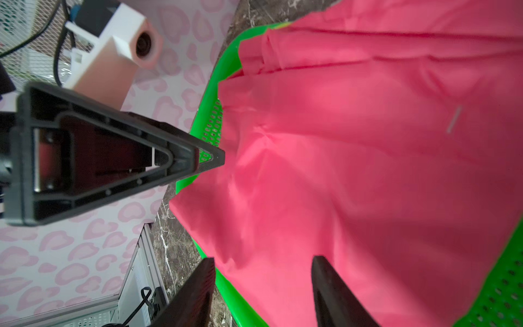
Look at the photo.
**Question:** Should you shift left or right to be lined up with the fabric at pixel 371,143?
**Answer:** right

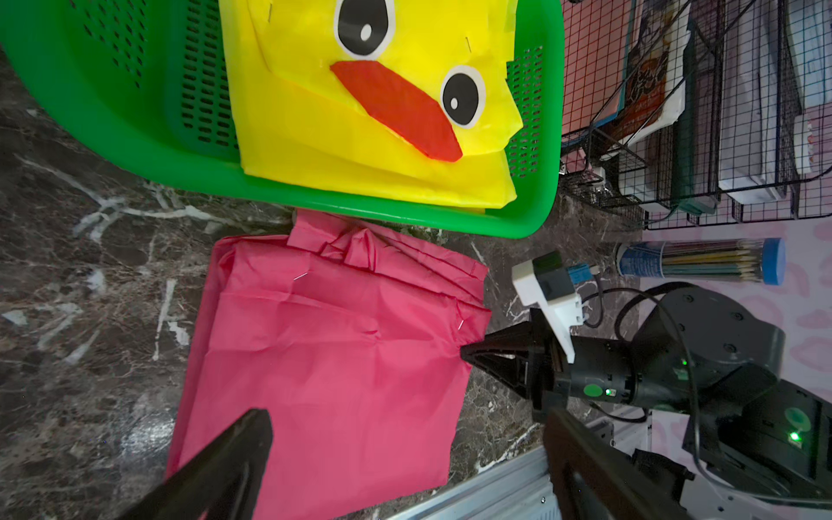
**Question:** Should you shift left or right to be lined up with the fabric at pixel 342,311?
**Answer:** left

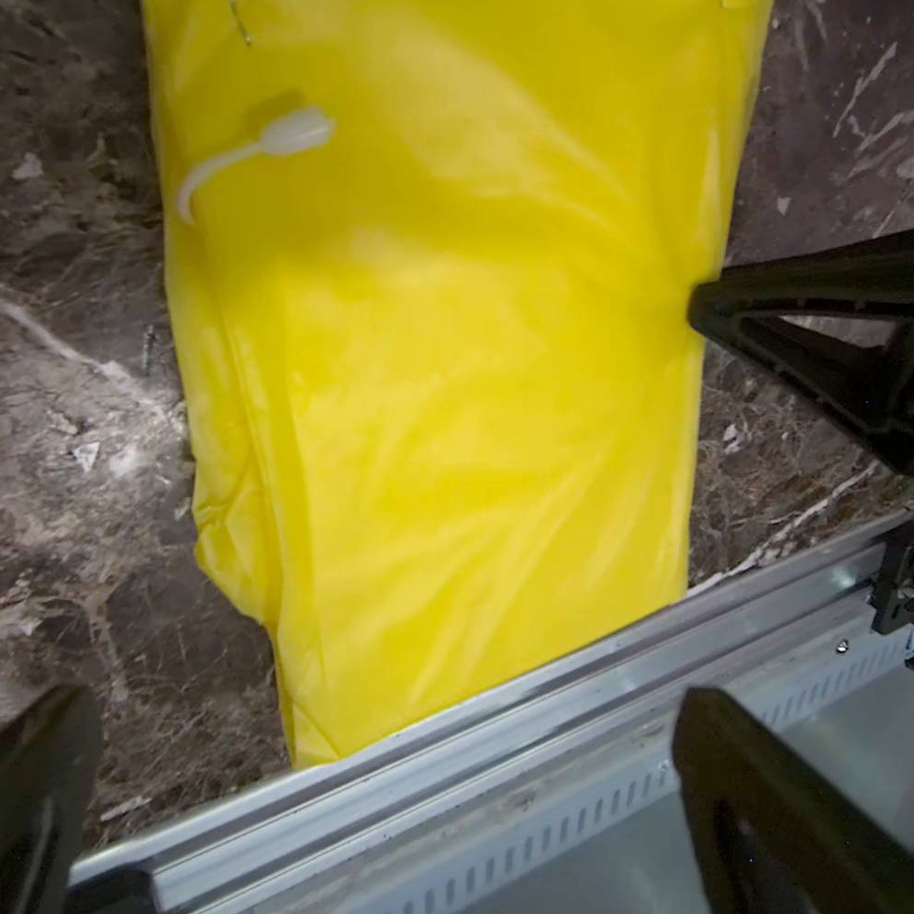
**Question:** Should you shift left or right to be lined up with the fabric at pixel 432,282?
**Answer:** right

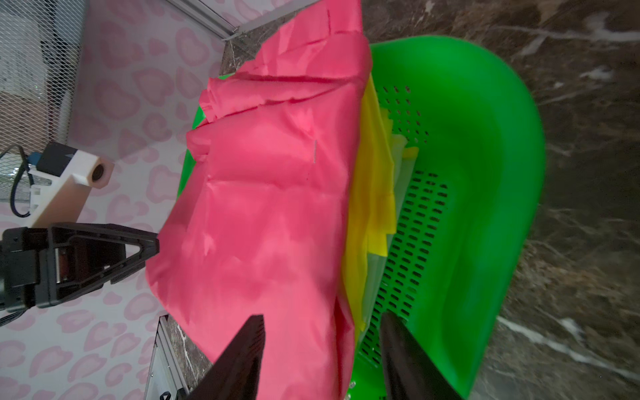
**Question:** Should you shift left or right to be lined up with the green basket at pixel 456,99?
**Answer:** right

